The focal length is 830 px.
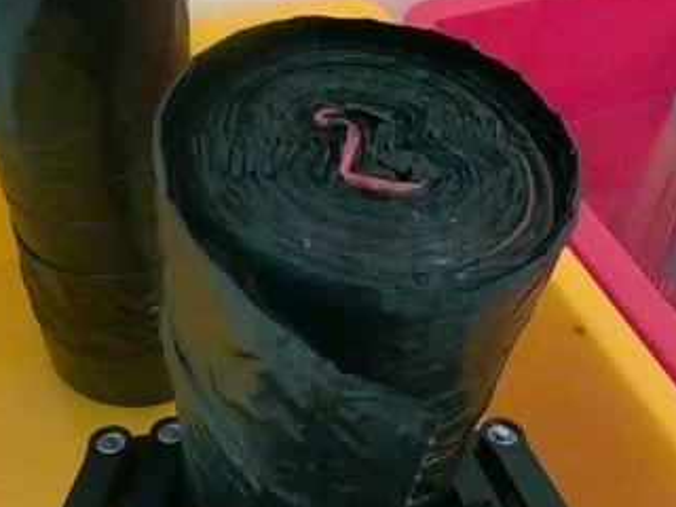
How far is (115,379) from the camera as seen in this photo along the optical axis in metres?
0.229

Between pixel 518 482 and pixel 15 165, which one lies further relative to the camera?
pixel 15 165

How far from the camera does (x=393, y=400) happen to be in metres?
0.086

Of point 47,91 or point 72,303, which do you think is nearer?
point 47,91

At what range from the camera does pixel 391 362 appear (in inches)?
3.37

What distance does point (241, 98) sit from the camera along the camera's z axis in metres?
0.094

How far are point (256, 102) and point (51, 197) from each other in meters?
0.094

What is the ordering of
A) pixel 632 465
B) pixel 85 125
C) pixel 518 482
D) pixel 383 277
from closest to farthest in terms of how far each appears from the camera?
pixel 383 277 < pixel 518 482 < pixel 85 125 < pixel 632 465

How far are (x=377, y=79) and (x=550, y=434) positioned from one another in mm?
145

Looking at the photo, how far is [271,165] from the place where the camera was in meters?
0.089

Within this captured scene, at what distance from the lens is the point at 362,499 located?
0.326ft

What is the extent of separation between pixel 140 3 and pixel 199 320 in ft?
0.249

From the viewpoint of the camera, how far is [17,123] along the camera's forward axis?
156 millimetres

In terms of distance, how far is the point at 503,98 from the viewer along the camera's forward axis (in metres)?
0.100

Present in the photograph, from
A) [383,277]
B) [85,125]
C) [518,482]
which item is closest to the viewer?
[383,277]

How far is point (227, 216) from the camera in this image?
83 mm

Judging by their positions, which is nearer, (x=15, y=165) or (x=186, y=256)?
(x=186, y=256)

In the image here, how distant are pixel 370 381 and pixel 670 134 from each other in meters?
0.202

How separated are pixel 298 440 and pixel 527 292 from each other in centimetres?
3.0

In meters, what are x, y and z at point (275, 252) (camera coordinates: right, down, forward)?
(-0.006, 0.000, 0.081)

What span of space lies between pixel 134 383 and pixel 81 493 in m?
0.104

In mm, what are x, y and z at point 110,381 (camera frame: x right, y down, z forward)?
(-64, 36, 230)

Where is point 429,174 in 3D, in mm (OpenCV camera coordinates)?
(10, -9, 91)
